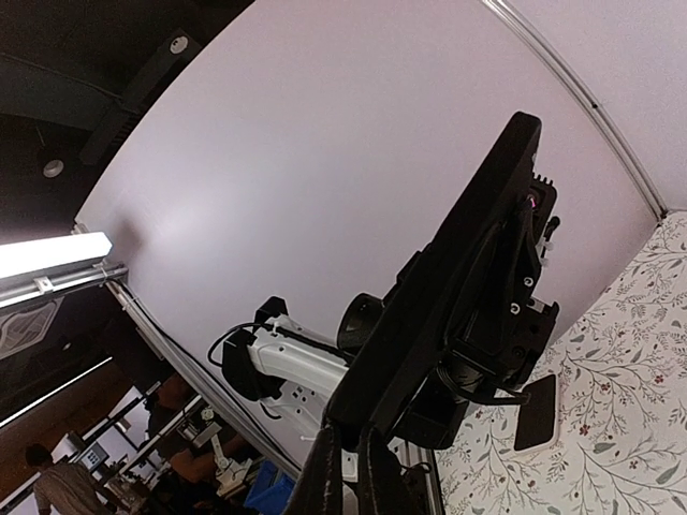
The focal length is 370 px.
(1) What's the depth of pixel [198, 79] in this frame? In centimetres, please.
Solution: 67.0 cm
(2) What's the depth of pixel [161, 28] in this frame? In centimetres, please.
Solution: 212.9 cm
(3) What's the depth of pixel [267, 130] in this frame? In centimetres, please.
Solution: 67.5 cm
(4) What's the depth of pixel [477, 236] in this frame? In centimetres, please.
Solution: 10.7 cm
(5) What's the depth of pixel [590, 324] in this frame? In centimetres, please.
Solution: 55.9 cm
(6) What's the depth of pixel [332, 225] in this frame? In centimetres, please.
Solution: 69.1 cm
